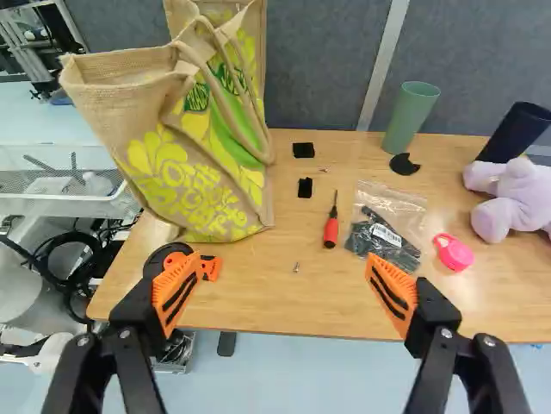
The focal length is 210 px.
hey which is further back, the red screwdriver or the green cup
green cup
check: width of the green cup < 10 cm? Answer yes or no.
Yes.
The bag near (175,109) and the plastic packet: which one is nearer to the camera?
bag
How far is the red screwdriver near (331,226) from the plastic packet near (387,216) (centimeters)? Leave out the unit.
14.1
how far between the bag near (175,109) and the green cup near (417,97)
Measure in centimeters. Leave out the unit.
51.8
